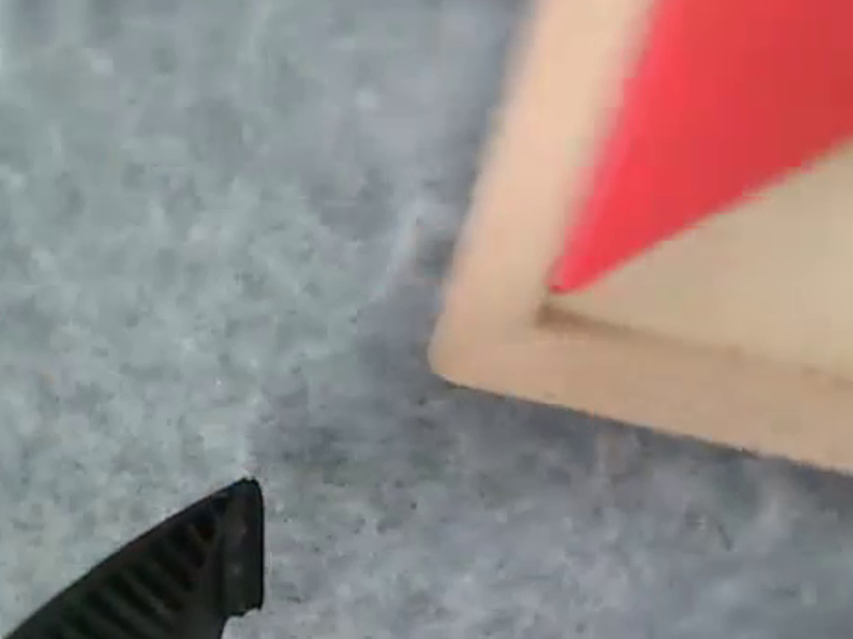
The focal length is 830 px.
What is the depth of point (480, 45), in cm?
9.9
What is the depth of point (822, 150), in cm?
9.7
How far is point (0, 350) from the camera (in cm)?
11.9
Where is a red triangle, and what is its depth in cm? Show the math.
Location: (765, 63)
Opposite edges: (633, 75), (824, 149)
Size in pixels = √((824 - 633)² + (149 - 75)²) = 205 px
True size ≈ 2.5 cm
Depth = focal length × true size / size in pixels = 830 × 2.5 / 205 = 10.1 cm
